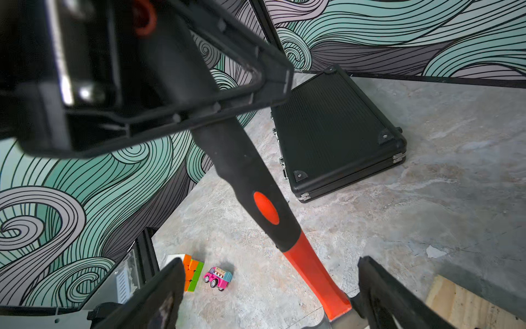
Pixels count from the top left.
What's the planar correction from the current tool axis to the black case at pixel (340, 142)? right: 13.9 cm / down: 4.0 cm
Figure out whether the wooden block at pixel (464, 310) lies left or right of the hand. right
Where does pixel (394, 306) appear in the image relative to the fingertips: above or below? below
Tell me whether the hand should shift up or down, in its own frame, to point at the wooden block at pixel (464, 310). down
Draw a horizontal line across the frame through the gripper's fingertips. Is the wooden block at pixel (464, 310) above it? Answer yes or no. no
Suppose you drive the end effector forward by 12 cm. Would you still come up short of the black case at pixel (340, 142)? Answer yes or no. yes
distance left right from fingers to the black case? right: 13.9 cm
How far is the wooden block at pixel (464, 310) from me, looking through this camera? roughly 19.3 cm
